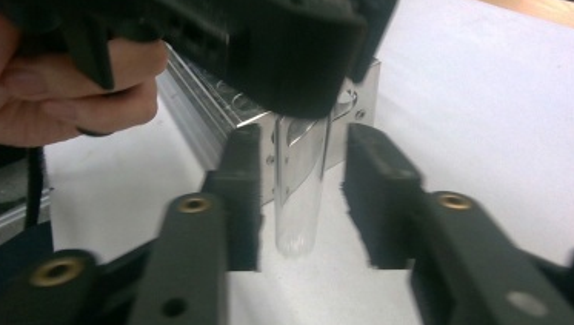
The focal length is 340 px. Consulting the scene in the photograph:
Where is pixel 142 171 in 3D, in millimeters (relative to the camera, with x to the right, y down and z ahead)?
(-117, 7, 269)

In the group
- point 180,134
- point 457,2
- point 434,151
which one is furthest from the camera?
point 457,2

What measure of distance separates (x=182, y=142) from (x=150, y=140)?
0.105 ft

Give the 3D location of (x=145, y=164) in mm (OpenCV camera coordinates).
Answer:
(-117, 1, 274)

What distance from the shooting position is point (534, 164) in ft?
0.759

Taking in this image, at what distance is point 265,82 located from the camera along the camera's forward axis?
6.6 centimetres

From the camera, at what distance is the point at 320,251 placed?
0.673 feet

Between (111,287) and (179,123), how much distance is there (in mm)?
258

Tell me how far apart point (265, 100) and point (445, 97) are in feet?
0.867

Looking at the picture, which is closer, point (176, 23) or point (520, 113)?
point (176, 23)

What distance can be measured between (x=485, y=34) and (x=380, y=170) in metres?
0.358

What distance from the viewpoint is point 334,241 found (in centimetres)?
20.9

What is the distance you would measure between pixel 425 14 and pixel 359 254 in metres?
0.320

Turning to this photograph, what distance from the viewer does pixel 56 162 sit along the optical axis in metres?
0.289

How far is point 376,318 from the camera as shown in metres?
0.177

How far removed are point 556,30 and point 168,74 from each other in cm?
40.3

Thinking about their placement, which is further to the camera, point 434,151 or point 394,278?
point 434,151

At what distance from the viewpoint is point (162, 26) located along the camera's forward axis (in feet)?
0.227

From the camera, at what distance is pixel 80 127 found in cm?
15.2

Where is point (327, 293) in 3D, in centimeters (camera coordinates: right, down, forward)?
(2.2, 7.3, 18.8)

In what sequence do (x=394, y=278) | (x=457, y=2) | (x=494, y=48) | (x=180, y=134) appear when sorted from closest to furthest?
(x=394, y=278), (x=180, y=134), (x=494, y=48), (x=457, y=2)

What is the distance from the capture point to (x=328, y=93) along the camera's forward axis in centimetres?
6.6

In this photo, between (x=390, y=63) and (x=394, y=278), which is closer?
(x=394, y=278)
